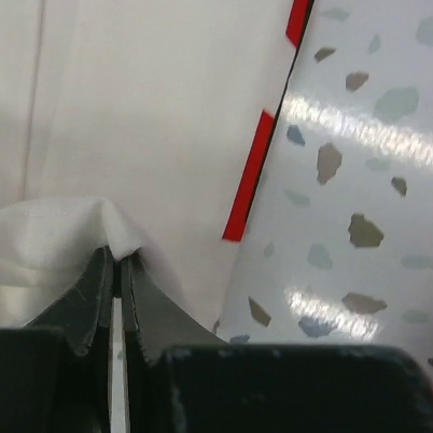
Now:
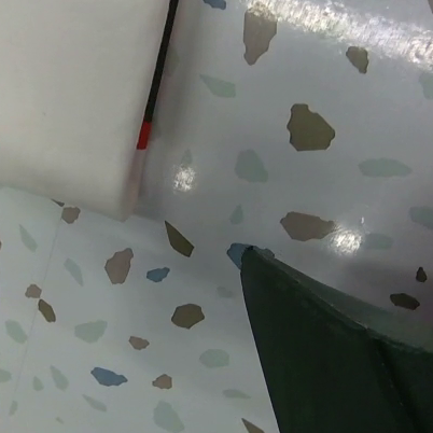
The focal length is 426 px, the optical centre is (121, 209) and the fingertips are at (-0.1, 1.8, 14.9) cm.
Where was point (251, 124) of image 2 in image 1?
[321, 226]
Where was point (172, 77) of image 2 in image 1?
[262, 190]
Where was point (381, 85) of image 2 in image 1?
[418, 203]
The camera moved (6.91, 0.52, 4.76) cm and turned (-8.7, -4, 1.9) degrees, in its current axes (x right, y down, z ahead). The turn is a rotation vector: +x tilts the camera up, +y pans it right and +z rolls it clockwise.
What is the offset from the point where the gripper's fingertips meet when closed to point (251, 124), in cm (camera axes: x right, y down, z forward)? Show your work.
Same point in image 1: (321, 226)
Lens distortion: small
Without the rotation = (321, 226) rotated by (8.7, 4, -1.9) degrees = (360, 153)
Disparity in x = 360 - 251 = 109 px
Pixels from centre = 360 - 121 = 239 px
Depth = (focal length * move right - pixels from centre * move ahead) / disparity = (426 * 6.91 - 239 * 4.76) / 109 = (2943.66 - 1137.64) / 109 = 1806.02 / 109 = 16.6 cm
Right of the camera = (x - centre x) * depth / focal length = (251 - 121) * 16.6 / 426 = 5.1 cm
Down from the camera = (y - centre y) * depth / focal length = (124 - 209) * 16.6 / 426 = -3.3 cm
From the fingertips = (right, down, depth) - fingertips = (5.1, -3.3, 16.6) - (-0.1, 1.8, 14.9) = (5.2, -5.1, 1.7) cm
Would the fingertips close on that exact spot? no
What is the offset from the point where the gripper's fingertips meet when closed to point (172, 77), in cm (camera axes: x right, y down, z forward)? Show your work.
Same point in image 1: (262, 190)
Lens distortion: small
Without the rotation = (262, 190) rotated by (8.7, 4, -1.9) degrees = (297, 117)
Disparity in x = 297 - 172 = 125 px
Pixels from centre = 297 - 121 = 176 px
Depth = (focal length * move right - pixels from centre * move ahead) / disparity = (426 * 6.91 - 176 * 4.76) / 125 = (2943.66 - 837.76) / 125 = 2105.9 / 125 = 16.8 cm
Right of the camera = (x - centre x) * depth / focal length = (172 - 121) * 16.8 / 426 = 2.0 cm
Down from the camera = (y - centre y) * depth / focal length = (77 - 209) * 16.8 / 426 = -5.2 cm
From the fingertips = (right, down, depth) - fingertips = (2.0, -5.2, 16.8) - (-0.1, 1.8, 14.9) = (2.1, -7.0, 1.9) cm
Would the fingertips close on that exact spot? no
